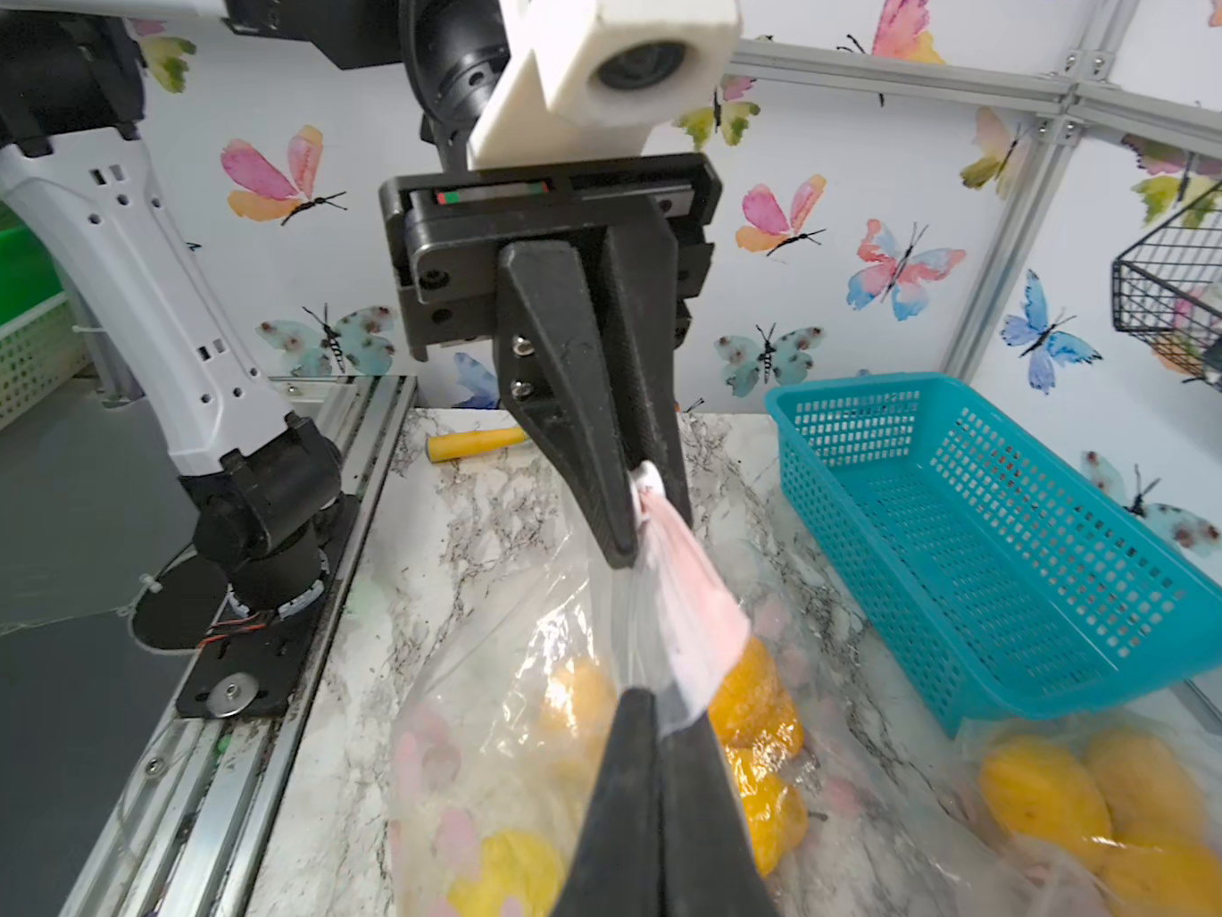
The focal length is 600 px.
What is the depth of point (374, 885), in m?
0.35
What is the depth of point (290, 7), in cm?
19.9
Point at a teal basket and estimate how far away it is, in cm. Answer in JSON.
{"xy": [1040, 613], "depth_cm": 56.0}
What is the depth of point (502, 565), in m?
0.54
